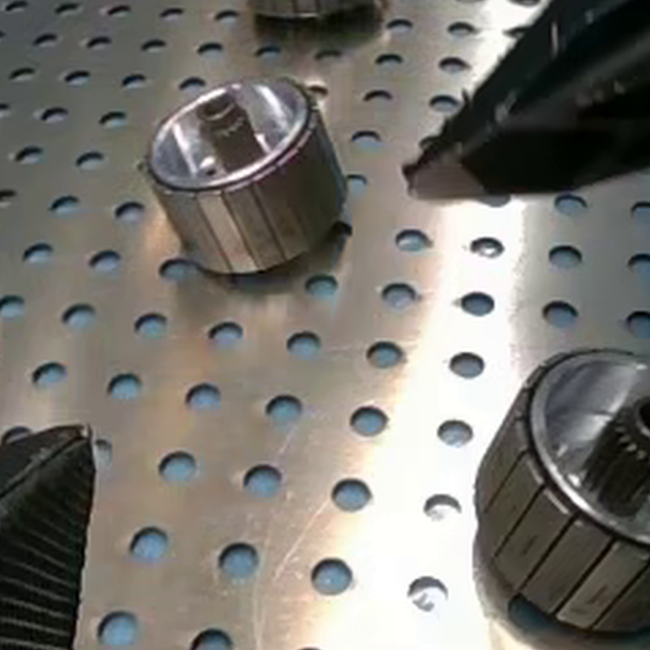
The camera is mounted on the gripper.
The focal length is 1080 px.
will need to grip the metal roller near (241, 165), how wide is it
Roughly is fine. 0.03 meters
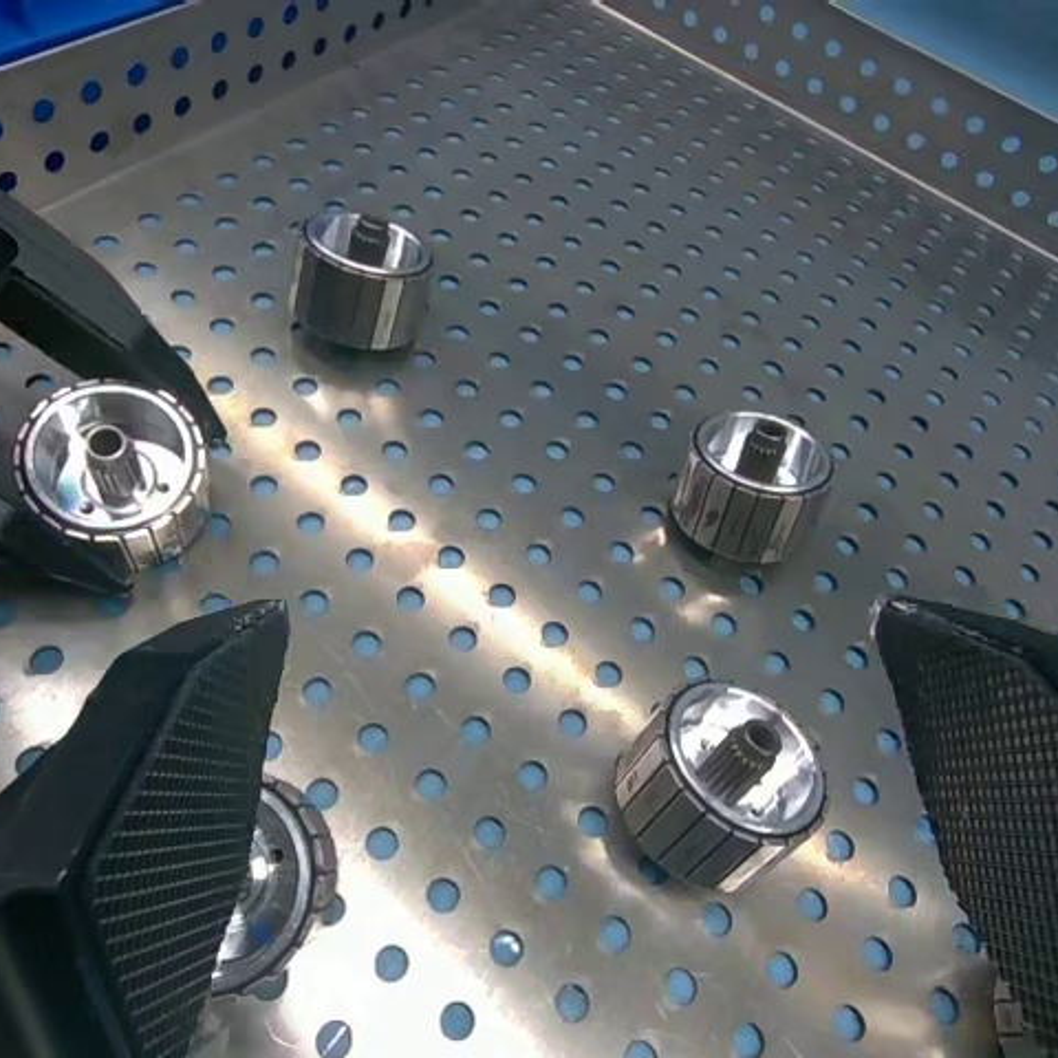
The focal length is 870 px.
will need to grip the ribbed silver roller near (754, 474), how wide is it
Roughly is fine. 0.04 meters
